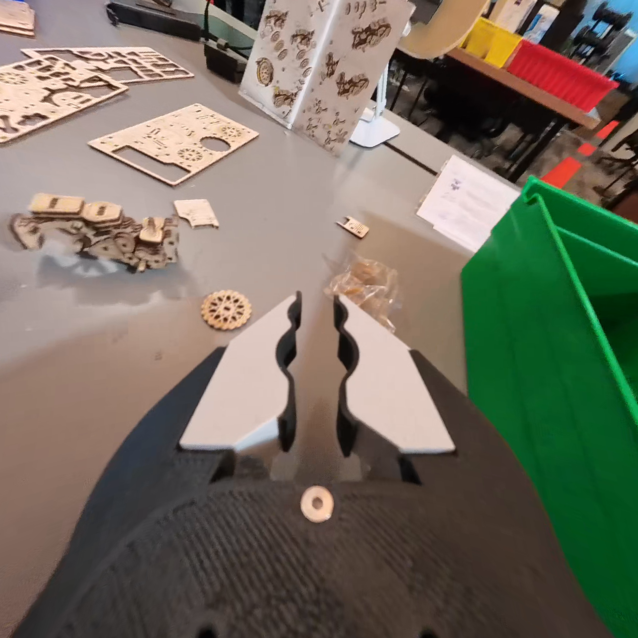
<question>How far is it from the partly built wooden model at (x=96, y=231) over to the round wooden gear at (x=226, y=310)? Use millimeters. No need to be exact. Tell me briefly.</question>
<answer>It's about 92mm.</answer>
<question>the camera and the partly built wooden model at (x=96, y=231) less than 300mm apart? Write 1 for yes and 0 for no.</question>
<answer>1</answer>
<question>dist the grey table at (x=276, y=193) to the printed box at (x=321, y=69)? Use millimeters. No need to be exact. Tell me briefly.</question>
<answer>approx 198mm</answer>
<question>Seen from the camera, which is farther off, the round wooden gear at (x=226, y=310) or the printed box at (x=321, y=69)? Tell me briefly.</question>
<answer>My answer is the printed box.</answer>
